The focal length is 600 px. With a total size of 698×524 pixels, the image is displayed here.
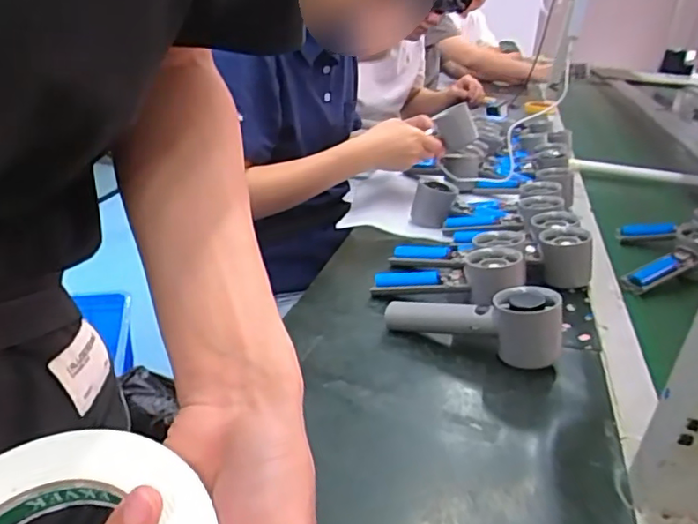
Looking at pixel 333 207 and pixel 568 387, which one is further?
pixel 333 207

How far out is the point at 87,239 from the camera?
359mm

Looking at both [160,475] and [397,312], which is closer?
[160,475]

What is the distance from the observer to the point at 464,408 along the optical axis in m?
0.482

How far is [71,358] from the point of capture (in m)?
0.358

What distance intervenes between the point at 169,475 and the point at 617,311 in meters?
0.546

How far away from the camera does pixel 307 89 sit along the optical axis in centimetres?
94.9

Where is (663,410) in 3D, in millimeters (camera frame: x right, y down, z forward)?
(194, 92, 369)

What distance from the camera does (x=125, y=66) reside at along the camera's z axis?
0.844 ft

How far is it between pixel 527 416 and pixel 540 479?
0.222 feet

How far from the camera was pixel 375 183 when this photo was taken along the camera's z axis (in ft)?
3.403

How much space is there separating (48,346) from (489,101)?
1.482 meters

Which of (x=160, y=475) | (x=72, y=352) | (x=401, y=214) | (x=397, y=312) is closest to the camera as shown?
(x=160, y=475)

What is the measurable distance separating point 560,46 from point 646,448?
191.3 cm

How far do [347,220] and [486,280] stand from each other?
372 mm

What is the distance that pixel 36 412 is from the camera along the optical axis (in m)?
0.333

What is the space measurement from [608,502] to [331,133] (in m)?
0.764

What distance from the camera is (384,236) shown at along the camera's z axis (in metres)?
0.802

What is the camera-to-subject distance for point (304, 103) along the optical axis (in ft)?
3.085

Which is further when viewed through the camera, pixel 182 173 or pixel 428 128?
pixel 428 128

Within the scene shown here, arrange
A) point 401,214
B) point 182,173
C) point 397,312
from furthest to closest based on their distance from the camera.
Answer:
point 401,214, point 397,312, point 182,173

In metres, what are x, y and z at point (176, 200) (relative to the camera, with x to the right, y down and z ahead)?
(-0.089, -0.032, 0.310)

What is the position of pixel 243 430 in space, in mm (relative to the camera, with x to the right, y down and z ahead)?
(-42, 67, 239)
